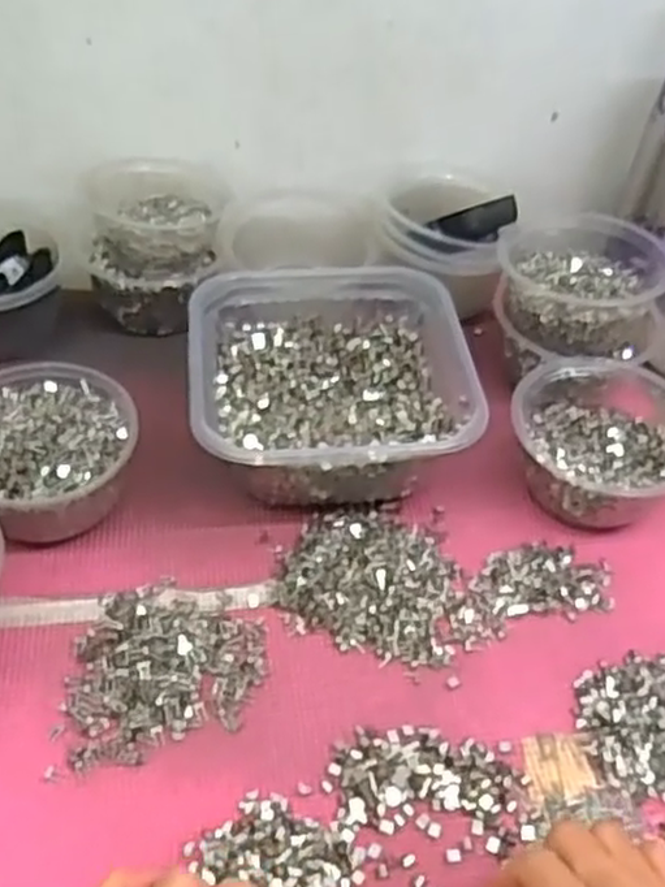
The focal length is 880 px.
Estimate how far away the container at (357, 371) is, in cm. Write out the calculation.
Opposite edges: (187, 396), (487, 398)
Physical span ~ 19.7 cm
Apparent span = sqrt((487 - 187)**2 + (398 - 396)**2) = 300 px
Depth = focal length * physical span / apparent span = 880 * 19.7 / 300 = 57.8 cm
